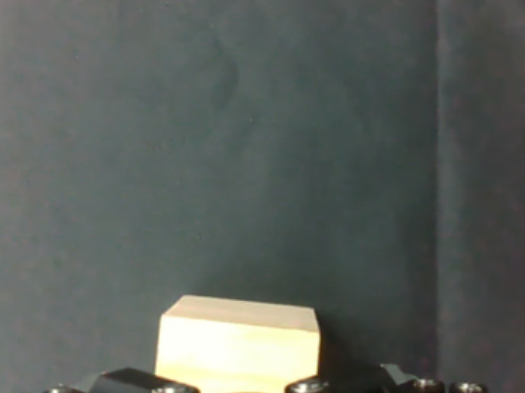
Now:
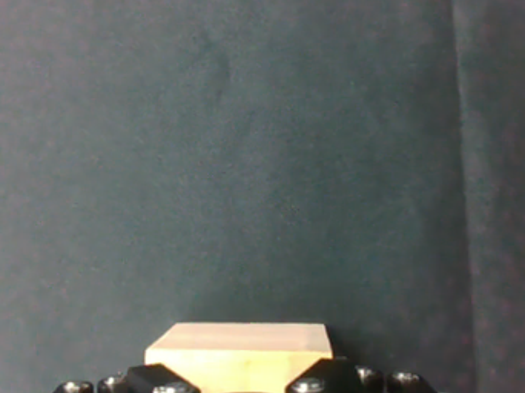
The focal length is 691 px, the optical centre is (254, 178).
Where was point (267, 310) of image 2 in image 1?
[258, 292]
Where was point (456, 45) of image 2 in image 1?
[439, 70]
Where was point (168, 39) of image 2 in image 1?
[185, 45]
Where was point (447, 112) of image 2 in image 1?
[427, 129]
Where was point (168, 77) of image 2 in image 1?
[182, 79]
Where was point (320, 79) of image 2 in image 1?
[318, 91]
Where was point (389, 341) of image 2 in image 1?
[362, 325]
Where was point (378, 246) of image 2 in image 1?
[359, 242]
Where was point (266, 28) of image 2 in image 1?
[273, 42]
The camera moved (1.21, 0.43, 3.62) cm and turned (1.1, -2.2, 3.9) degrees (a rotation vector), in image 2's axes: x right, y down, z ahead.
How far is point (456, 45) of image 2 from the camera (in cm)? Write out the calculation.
Match in image 1: (439, 70)
Lens distortion: small
Corrected for the turn = (439, 70) rotated by (-1.1, 2.2, -3.9) degrees = (460, 69)
Shift in y = 69 - 45 = 24 px
Pixels from centre = 69 - 178 = -109 px
Depth = (focal length × move down - pixels from centre × move ahead) / shift = (691 × 0.43 - (-109) × 3.62) / 24 = (297.13 - (-394.58)) / 24 = 691.71 / 24 = 28.8 cm
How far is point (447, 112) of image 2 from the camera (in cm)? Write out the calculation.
Match in image 1: (427, 129)
Lens distortion: small
Corrected for the turn = (427, 129) rotated by (-1.1, 2.2, -3.9) degrees = (452, 129)
Shift in y = 129 - 112 = 17 px
Pixels from centre = 129 - 178 = -49 px
Depth = (focal length × move down - pixels from centre × move ahead) / shift = (691 × 0.43 - (-49) × 3.62) / 17 = (297.13 - (-177.38)) / 17 = 474.51 / 17 = 27.9 cm
